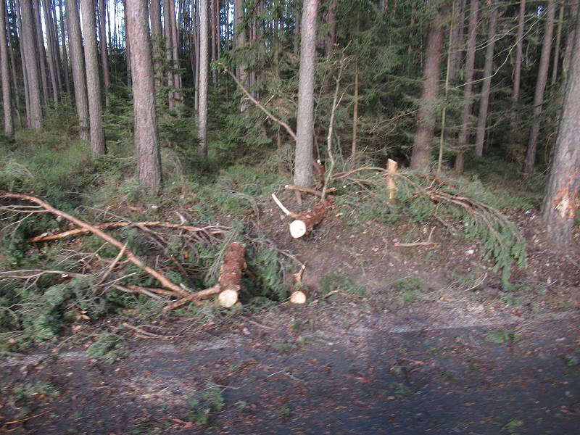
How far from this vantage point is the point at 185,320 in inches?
237

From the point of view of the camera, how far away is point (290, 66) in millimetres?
11742

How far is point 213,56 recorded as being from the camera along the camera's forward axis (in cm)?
2958

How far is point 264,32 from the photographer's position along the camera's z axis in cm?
1191

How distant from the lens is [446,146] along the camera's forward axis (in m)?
12.1

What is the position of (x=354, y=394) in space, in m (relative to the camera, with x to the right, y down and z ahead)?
(0.71, 1.95, 4.46)

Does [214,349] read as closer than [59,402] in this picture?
No

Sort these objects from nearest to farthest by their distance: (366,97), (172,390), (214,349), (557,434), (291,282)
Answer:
(557,434), (172,390), (214,349), (291,282), (366,97)

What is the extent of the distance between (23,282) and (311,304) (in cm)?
463

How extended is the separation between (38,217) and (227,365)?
535cm

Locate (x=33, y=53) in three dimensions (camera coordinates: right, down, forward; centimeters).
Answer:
(-1165, -747, 1841)

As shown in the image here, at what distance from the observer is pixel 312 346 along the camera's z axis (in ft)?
18.0

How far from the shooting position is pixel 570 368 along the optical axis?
4.94 meters

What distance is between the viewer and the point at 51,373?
15.4 ft

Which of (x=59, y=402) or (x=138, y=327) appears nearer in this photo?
(x=59, y=402)

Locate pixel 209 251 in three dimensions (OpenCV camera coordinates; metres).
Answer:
(-1.55, 0.65, 7.83)

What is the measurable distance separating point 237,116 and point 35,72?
12.6 m

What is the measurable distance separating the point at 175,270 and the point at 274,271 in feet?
6.00

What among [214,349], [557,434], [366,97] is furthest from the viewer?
[366,97]

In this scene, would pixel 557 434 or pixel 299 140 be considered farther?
pixel 299 140

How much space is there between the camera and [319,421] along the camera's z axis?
13.2ft

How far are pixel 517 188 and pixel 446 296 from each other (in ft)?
21.5

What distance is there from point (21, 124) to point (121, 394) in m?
24.0
